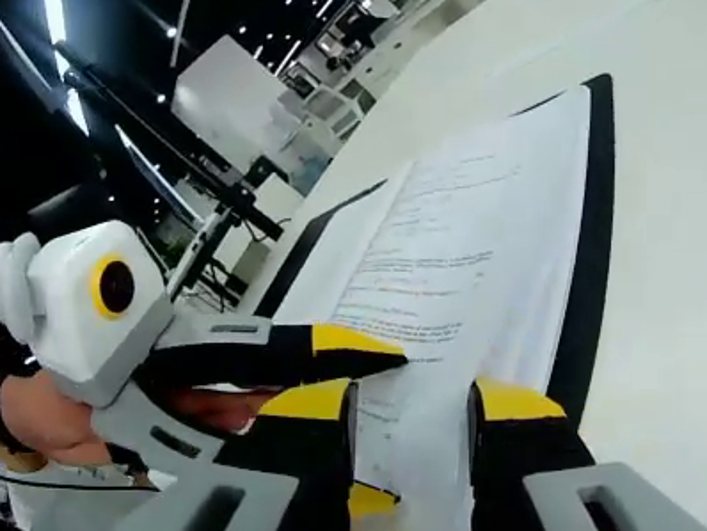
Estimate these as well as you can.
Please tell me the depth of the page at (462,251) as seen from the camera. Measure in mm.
Roughly 207 mm from the viewpoint.
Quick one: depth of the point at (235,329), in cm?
About 19.3 cm.
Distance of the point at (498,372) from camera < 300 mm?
Yes
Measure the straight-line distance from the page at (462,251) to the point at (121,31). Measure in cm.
approx 425.0 cm
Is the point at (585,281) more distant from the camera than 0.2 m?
No
